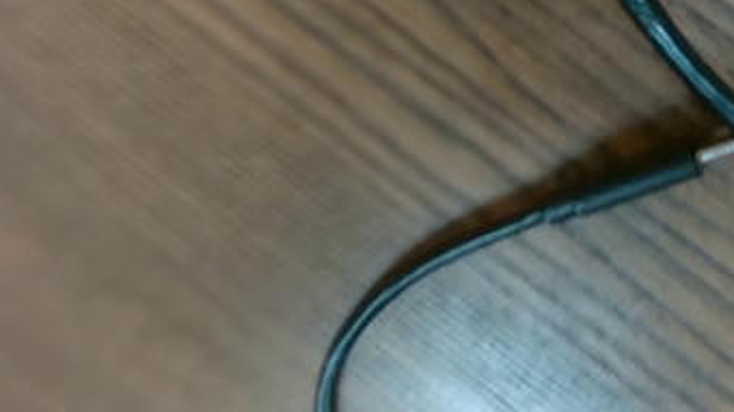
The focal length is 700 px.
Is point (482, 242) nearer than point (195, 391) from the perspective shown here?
Yes

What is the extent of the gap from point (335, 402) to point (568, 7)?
0.107 m

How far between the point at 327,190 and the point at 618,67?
6.7 cm

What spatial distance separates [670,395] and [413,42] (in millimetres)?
89

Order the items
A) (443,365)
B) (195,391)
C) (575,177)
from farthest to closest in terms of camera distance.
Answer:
(195,391), (443,365), (575,177)

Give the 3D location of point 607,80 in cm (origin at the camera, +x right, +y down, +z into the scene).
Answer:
(4.4, -2.3, 12.4)

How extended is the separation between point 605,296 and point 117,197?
119 mm

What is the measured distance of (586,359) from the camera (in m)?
0.142

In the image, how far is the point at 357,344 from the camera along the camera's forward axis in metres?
0.166

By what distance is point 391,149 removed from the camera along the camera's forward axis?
0.483 ft

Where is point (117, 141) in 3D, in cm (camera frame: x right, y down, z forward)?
(-5.7, -1.5, 17.7)

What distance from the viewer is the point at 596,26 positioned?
123 mm

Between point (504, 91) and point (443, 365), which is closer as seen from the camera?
point (504, 91)

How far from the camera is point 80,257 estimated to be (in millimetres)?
194

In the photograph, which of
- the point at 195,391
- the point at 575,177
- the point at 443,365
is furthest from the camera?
the point at 195,391

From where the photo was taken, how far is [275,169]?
0.161 m

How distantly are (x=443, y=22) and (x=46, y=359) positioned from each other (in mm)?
153

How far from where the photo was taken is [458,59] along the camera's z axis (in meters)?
0.135

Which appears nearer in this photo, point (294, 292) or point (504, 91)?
point (504, 91)

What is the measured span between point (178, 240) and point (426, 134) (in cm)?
7.1

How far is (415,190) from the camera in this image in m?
0.148

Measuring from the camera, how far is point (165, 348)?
0.192 metres

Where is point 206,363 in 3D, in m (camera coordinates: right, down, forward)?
(-0.041, 0.041, 0.188)
